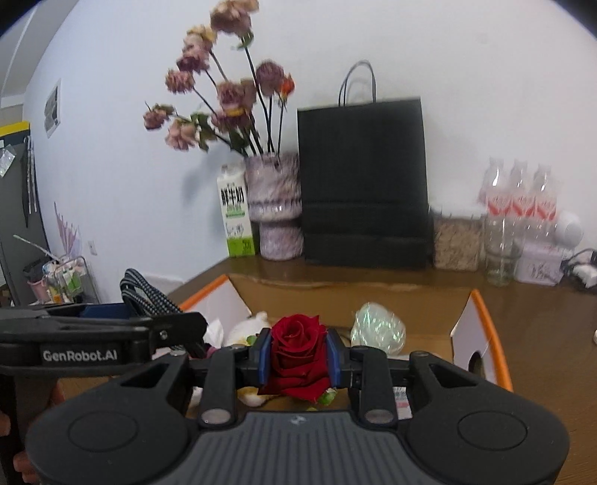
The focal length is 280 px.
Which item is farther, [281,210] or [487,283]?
[281,210]

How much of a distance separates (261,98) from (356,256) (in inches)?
14.44

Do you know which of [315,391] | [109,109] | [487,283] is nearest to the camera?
[315,391]

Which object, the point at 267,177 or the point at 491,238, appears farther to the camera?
the point at 267,177

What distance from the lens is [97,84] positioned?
2.721 feet

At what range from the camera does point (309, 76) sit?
0.541 metres

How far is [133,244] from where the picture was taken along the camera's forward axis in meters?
1.068

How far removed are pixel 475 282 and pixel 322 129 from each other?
0.409 metres

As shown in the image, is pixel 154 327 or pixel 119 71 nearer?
pixel 154 327

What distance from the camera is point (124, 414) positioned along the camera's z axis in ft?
0.157

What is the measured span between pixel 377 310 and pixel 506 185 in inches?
16.60

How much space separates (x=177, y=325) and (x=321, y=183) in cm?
45.1

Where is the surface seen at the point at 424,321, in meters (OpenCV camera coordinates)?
(0.150, 0.062, 0.306)

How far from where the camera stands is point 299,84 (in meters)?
0.559

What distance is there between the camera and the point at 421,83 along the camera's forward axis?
17.78 inches

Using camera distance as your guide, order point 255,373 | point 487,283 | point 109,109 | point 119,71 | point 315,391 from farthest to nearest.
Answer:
1. point 109,109
2. point 119,71
3. point 487,283
4. point 315,391
5. point 255,373

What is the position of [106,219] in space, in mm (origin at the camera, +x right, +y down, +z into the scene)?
(-941, -246, 1106)

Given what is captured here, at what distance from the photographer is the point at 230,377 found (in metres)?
0.073

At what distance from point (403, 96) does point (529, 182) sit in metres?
0.328

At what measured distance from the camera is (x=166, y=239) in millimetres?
954

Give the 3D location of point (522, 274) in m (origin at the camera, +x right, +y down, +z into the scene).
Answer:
(0.420, 0.010, 0.397)

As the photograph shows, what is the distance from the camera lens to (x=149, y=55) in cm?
67.2

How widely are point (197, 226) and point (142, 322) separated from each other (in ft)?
2.606
